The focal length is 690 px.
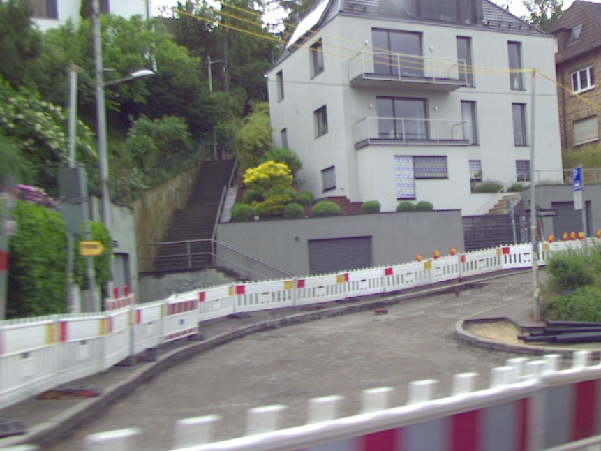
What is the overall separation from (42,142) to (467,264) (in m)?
16.1

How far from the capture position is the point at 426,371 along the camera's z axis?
12771mm

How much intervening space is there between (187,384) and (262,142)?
918 inches

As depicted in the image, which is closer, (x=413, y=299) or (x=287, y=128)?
(x=413, y=299)

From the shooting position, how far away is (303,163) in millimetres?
36659

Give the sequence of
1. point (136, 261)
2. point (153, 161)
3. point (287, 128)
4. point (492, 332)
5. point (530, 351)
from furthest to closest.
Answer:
point (287, 128), point (153, 161), point (136, 261), point (492, 332), point (530, 351)

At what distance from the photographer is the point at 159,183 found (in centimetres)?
3080

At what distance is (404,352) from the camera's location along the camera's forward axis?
1502cm

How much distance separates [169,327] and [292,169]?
1955 centimetres

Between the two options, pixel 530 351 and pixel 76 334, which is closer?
pixel 76 334

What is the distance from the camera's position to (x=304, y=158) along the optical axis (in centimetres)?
3663

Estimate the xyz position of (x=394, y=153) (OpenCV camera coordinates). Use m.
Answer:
(4.30, -3.14, 31.27)

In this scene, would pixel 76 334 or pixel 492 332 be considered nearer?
pixel 76 334

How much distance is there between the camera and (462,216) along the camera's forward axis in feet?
96.2

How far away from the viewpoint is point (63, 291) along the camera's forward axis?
15416 millimetres

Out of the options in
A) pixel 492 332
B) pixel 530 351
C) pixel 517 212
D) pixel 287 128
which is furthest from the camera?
pixel 287 128

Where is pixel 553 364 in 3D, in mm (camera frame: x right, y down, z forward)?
(5032, 2657, 13319)

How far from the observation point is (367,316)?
2217cm

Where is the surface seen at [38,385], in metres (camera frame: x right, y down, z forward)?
(-3.37, 2.00, 9.17)

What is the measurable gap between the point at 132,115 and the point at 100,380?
69.8 feet

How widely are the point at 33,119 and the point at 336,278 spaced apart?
1111 centimetres

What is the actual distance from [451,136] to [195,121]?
14.9 meters

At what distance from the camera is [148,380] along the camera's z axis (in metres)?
13.2
